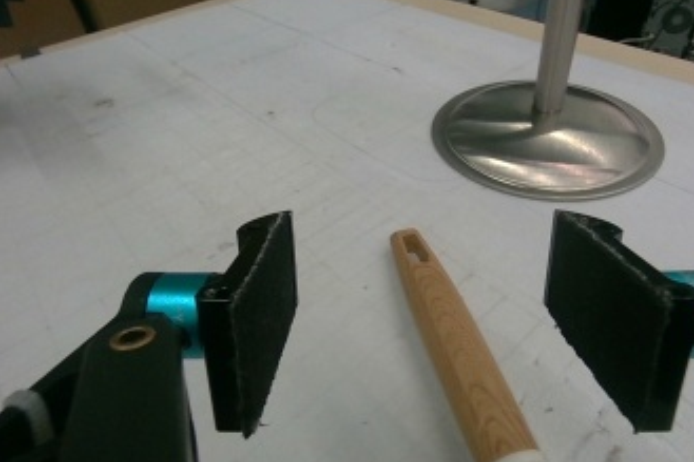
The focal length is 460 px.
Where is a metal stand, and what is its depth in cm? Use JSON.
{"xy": [545, 138], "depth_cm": 28.5}
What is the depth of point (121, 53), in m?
0.48
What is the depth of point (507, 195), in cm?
26.3
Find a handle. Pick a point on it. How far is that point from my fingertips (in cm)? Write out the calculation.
Where the fingertips would meet: pixel (410, 262), depth ≈ 11.2 cm
Handle: pixel (492, 422), depth ≈ 14.9 cm
Forward = object depth - fingertip depth = 14.9 - 11.2 = 3.7 cm
Right of the fingertips ≈ 3.0 cm
Down from the fingertips ≈ 5.5 cm
Distance = √(forward² + right² + down²) = √(3.7² + 3.0² + 5.5²) = 7.3 cm
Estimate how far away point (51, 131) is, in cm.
36.1
